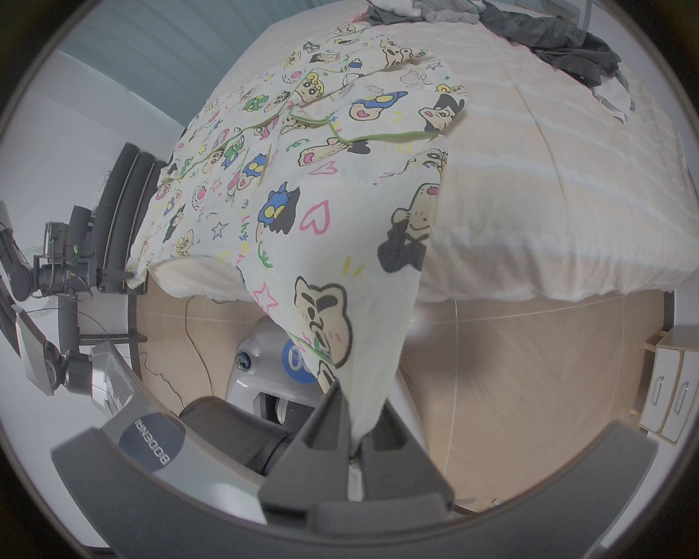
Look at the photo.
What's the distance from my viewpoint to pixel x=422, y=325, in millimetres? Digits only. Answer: 530
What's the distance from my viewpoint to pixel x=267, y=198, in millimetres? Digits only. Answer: 141
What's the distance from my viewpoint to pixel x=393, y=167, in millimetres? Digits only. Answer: 119
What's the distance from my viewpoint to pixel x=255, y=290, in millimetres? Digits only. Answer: 129
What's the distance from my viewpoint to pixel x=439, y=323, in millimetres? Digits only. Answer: 517
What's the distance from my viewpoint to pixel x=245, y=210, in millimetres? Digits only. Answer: 157
